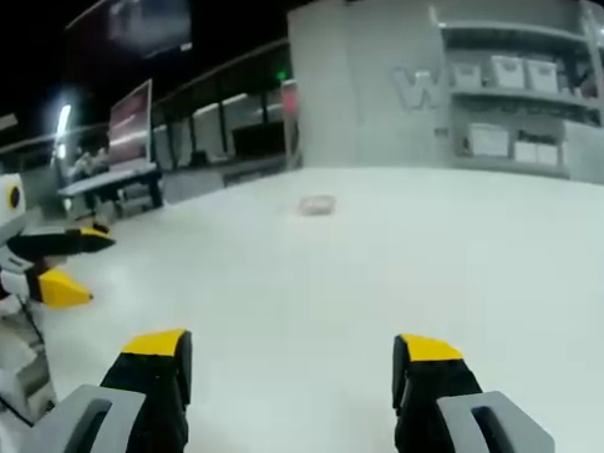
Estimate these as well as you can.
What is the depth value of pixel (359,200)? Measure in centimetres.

That's 57.4 centimetres.

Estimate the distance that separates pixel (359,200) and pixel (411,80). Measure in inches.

Around 96.1 inches, point to point.

